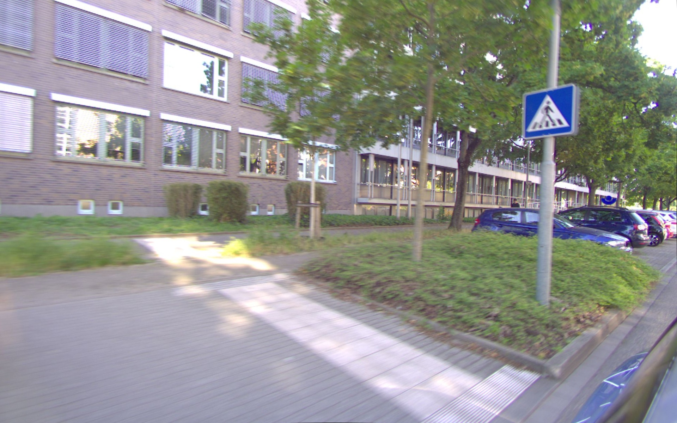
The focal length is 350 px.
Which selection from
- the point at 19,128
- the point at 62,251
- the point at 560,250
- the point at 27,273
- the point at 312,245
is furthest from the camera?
the point at 19,128

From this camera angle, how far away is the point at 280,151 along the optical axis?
2005cm

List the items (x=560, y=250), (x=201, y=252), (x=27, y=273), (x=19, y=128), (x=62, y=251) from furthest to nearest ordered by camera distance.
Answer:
1. (x=19, y=128)
2. (x=201, y=252)
3. (x=560, y=250)
4. (x=62, y=251)
5. (x=27, y=273)

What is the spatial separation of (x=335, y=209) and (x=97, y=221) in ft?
45.5

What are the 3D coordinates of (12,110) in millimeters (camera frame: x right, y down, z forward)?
(-11310, -3277, 12315)

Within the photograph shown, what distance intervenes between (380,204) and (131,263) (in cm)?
2054

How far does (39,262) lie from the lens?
572 cm

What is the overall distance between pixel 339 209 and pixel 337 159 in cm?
313

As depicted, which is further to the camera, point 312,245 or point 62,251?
point 312,245

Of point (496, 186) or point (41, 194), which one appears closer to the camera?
point (41, 194)

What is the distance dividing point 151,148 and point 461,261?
563 inches

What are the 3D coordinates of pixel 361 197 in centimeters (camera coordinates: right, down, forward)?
(190, -68, 2373)

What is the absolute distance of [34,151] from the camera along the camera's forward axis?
12.8 metres

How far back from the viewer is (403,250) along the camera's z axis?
22.1 feet

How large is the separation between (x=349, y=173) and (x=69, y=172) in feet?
49.4

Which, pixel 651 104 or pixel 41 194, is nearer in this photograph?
pixel 651 104

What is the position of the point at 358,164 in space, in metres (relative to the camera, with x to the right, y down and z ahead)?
(1.66, -2.83, 24.00)

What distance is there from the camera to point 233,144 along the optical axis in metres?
18.0

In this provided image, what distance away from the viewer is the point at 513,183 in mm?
38616

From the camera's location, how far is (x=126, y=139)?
14.8 meters

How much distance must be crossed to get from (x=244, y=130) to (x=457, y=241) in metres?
13.1

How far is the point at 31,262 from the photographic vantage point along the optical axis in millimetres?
5673

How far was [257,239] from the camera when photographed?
845 cm
